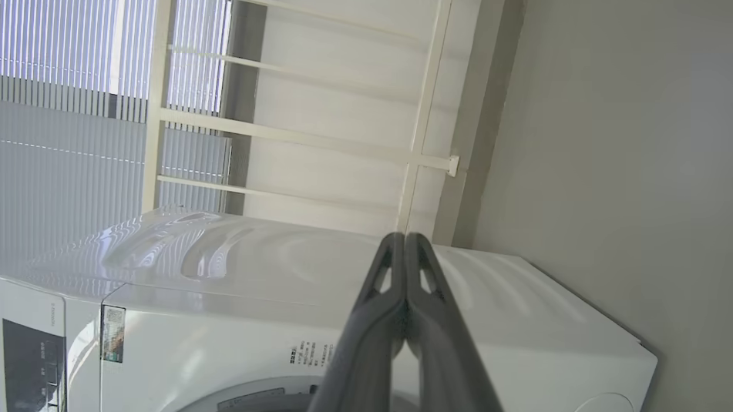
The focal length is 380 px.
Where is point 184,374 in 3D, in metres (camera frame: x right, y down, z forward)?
(-0.193, 0.180, 0.427)

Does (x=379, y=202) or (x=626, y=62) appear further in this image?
(x=379, y=202)

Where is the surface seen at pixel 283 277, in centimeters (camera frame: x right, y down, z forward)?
(-11.1, 9.7, 53.1)

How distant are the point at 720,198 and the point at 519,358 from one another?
312 millimetres

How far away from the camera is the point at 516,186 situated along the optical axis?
3.060 ft

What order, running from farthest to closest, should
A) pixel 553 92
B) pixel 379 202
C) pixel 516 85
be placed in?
pixel 379 202, pixel 516 85, pixel 553 92

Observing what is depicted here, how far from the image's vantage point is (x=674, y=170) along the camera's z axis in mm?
491

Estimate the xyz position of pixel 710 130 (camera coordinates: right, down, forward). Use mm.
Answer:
(437, -95, 442)

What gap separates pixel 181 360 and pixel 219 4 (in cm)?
106.5

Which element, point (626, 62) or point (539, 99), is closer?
point (626, 62)

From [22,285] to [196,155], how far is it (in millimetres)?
840

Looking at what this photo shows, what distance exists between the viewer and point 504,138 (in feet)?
3.41

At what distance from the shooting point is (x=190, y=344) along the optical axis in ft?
1.38

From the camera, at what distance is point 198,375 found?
427mm

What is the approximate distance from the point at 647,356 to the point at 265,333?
45.9 cm

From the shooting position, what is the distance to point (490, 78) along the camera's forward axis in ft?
3.39

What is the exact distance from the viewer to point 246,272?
532 millimetres

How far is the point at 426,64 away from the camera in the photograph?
117.3 cm

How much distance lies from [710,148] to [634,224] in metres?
0.15

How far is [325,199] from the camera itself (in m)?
1.25

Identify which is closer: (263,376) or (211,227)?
(263,376)

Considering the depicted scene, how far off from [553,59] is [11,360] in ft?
3.40

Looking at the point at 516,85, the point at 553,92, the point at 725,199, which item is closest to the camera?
the point at 725,199
